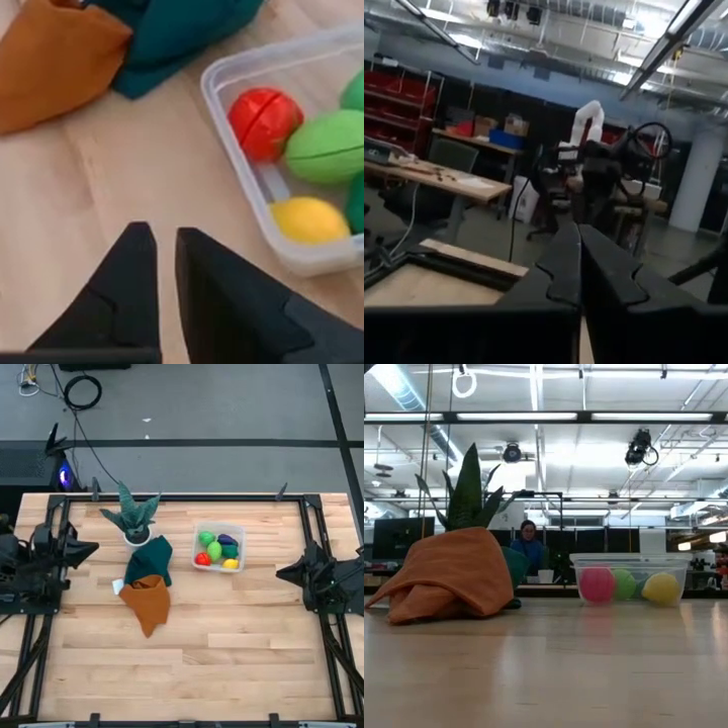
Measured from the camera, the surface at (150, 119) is 45 cm away.
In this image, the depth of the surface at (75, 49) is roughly 43 cm.
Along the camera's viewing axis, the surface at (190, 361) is 9 cm out.
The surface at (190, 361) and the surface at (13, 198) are 36 cm apart.
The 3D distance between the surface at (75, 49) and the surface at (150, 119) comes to 9 cm.
